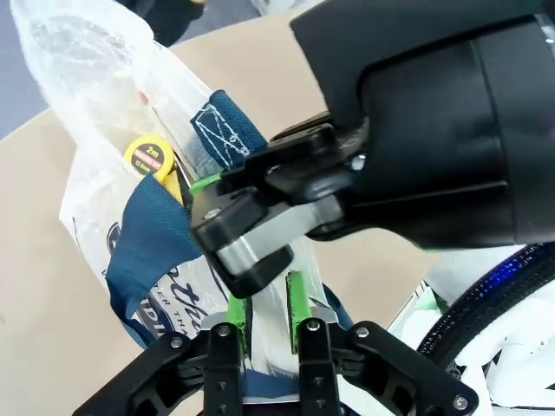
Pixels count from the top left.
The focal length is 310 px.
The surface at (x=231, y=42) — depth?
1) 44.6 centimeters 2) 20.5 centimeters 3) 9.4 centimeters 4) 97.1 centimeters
1) 44.6 centimeters
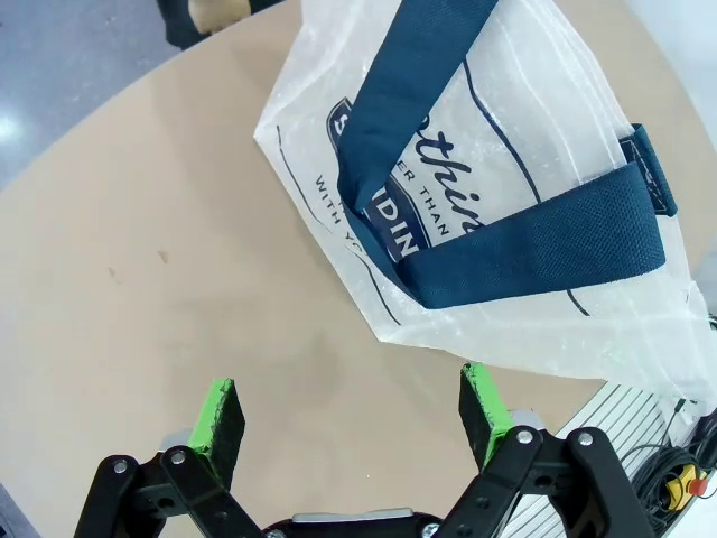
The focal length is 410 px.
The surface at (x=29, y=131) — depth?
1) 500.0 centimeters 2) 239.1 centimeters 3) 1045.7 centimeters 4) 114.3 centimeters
4) 114.3 centimeters
